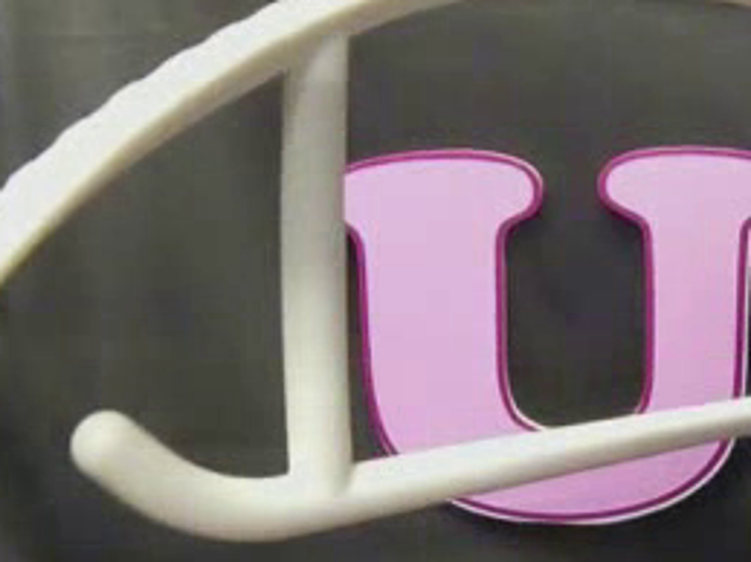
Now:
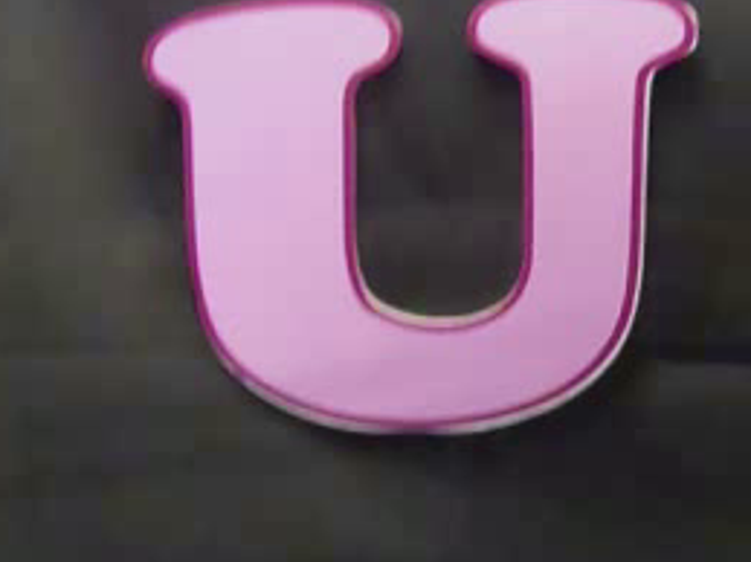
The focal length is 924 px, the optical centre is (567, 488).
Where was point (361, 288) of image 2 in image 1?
[509, 404]
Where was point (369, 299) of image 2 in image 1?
[516, 413]
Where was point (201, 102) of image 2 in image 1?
[375, 243]
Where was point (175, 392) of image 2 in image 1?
hidden
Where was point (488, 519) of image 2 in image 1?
out of view
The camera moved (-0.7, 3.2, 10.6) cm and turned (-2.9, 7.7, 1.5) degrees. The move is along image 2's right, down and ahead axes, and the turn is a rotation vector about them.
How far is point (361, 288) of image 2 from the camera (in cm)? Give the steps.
Same point in image 1: (509, 404)
Lens distortion: too large to triangulate
Depth by eye ~ 48.4 cm
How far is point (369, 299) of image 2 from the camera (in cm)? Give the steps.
Same point in image 1: (516, 413)
Lens distortion: too large to triangulate
Depth by eye ~ 48.5 cm
